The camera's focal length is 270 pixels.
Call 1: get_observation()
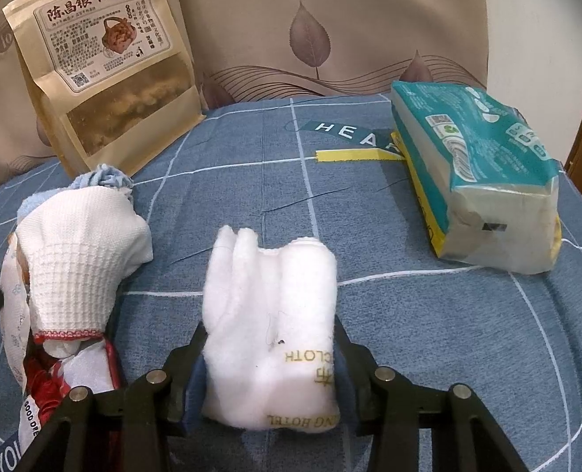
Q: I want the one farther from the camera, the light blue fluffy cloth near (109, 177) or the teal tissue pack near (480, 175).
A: The light blue fluffy cloth.
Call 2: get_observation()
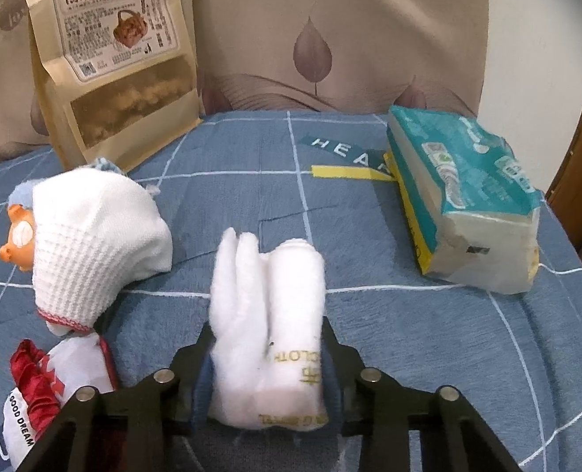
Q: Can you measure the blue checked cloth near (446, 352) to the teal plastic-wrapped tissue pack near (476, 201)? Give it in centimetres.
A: 8.4 centimetres.
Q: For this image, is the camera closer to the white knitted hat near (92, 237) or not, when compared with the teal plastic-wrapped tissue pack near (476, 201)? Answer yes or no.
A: Yes.
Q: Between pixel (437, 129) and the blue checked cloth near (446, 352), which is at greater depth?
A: Pixel (437, 129).
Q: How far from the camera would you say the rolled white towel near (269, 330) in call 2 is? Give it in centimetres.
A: 10.1 centimetres.
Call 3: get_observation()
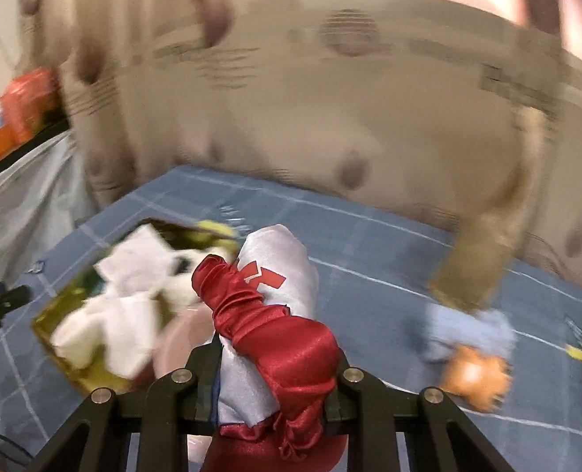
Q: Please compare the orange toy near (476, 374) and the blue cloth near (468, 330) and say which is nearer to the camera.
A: The orange toy.
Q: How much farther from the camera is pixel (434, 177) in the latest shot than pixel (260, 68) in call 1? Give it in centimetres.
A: 7.7 centimetres.
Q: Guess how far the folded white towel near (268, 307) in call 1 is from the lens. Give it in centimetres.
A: 9.9 centimetres.
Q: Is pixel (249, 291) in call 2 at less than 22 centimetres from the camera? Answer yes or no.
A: Yes.
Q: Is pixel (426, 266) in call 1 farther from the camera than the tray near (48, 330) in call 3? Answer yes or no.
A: No.
